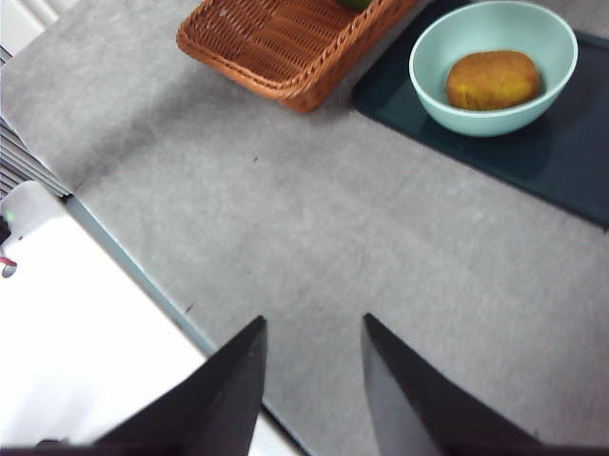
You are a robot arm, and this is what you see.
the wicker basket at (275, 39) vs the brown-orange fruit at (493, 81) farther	wicker basket
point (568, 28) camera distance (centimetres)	31.6
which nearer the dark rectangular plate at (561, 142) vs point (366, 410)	point (366, 410)
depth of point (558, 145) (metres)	0.342
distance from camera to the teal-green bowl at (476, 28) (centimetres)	36.8
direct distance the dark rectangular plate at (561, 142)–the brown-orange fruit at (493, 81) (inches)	3.0
